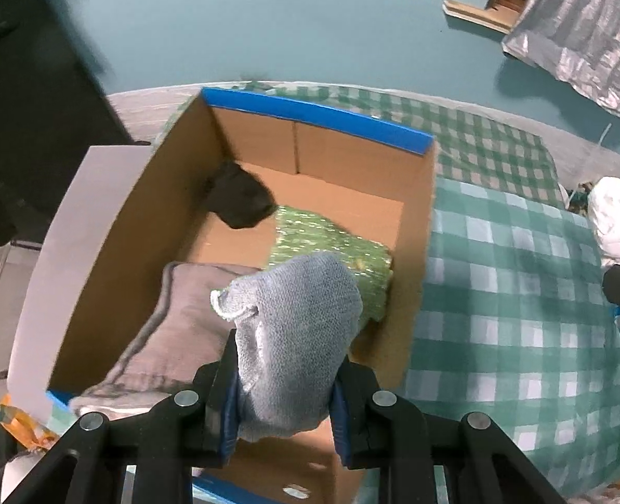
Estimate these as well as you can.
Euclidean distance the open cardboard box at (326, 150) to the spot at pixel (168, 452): 0.294 m
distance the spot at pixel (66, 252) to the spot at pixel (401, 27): 0.824 m
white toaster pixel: no white toaster in view
